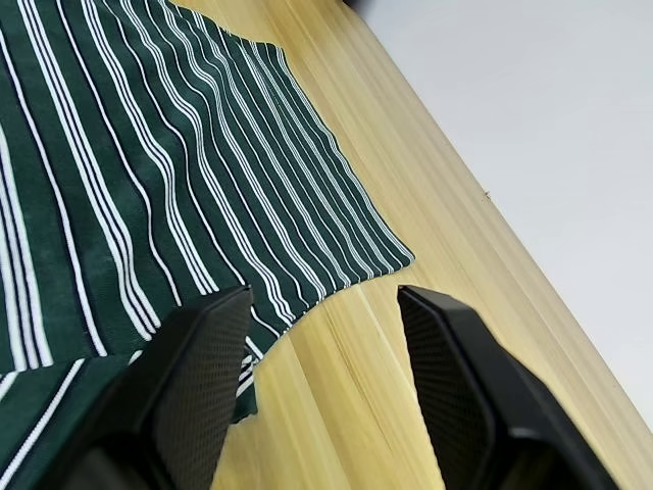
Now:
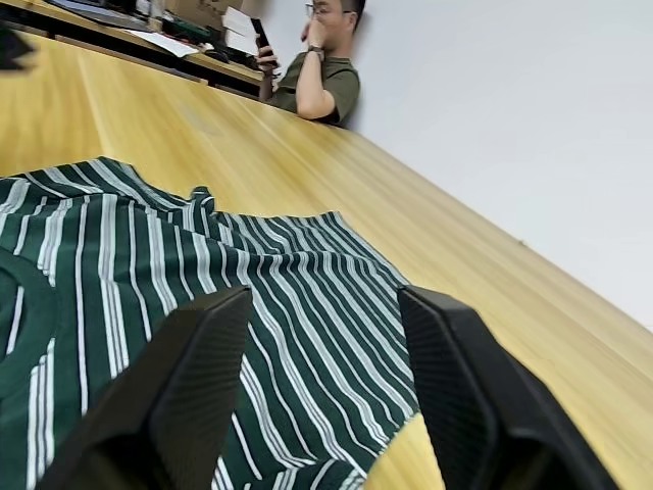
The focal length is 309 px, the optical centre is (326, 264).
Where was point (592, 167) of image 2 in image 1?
[583, 133]
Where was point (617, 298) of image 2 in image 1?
[551, 263]
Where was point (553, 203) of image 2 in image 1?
[534, 160]
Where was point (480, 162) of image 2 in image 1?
[482, 96]
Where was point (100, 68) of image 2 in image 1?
out of view
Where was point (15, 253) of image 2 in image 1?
out of view
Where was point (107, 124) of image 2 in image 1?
out of view
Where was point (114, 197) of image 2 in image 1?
out of view
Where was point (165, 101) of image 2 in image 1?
out of view
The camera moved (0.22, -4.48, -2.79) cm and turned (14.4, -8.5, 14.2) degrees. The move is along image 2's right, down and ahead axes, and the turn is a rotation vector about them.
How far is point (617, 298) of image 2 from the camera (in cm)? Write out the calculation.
Match in image 1: (551, 263)
Lens distortion: small
Corrected for the turn = (551, 263) rotated by (-14.4, 8.5, -14.2) degrees = (634, 276)
Shift in y = 276 - 298 = -22 px
Pixels from centre = 276 - 264 = 12 px
Depth = (focal length * move down - pixels from centre * move ahead) / shift = (309 * (-4.48) - 12 * (-2.79)) / (-22) = (-1384.32 - (-33.48)) / (-22) = -1350.84 / (-22) = 61.4 cm
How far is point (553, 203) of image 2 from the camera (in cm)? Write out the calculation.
Match in image 1: (534, 160)
Lens distortion: small
Corrected for the turn = (534, 160) rotated by (-14.4, 8.5, -14.2) degrees = (564, 180)
Shift in y = 180 - 203 = -23 px
Pixels from centre = 180 - 264 = -84 px
Depth = (focal length * move down - pixels from centre * move ahead) / shift = (309 * (-4.48) - (-84) * (-2.79)) / (-23) = (-1384.32 - 234.36) / (-23) = -1618.68 / (-23) = 70.4 cm
